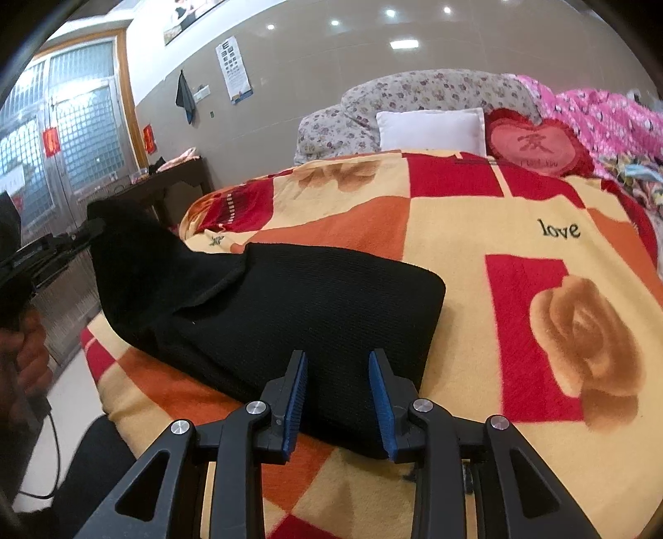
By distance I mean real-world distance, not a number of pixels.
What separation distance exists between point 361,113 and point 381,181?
2.580ft

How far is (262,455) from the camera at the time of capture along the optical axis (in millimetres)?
62

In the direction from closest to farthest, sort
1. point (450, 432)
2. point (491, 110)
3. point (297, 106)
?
1. point (450, 432)
2. point (491, 110)
3. point (297, 106)

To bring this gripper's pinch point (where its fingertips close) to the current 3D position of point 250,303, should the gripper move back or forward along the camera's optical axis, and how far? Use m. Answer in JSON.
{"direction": "forward", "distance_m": 0.032}

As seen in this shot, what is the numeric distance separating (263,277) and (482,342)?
0.153 m

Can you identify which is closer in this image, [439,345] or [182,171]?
[439,345]

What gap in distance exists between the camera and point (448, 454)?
0.053 metres

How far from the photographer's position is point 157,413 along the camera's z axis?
0.452 feet

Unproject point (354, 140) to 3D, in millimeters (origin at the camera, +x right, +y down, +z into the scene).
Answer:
(83, -616, 894)

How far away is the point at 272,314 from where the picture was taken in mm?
150

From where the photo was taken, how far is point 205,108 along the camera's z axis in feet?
4.256

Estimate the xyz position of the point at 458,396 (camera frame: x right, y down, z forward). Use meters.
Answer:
(0.066, 0.054, 0.116)

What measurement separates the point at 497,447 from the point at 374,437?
58 millimetres

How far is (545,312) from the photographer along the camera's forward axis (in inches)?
5.51

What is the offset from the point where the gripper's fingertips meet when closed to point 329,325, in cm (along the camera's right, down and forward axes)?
(-0.3, -2.0, 0.7)

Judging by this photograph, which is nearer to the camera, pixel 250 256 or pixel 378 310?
pixel 378 310

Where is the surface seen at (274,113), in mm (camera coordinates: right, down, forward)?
(-349, -1074, 1221)

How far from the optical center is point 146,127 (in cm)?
147.4

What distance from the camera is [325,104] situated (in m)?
1.102

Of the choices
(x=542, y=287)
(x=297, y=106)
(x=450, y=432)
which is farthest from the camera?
(x=297, y=106)

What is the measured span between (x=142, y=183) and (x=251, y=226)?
1.460 m

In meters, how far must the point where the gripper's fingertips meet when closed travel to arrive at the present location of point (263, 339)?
0.043

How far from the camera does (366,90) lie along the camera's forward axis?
0.819 metres

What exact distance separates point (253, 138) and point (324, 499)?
1.746 m

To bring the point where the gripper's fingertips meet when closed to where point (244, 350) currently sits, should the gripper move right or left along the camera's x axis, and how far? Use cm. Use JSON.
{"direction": "left", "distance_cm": 5.2}

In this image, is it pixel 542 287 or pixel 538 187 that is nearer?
pixel 542 287

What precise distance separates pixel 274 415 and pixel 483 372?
4.55 inches
